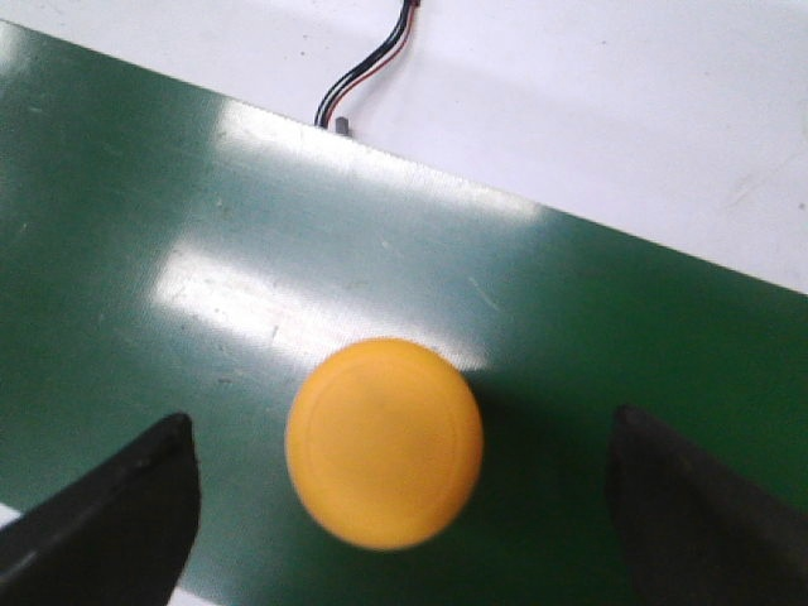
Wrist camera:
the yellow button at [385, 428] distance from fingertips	0.8 centimetres
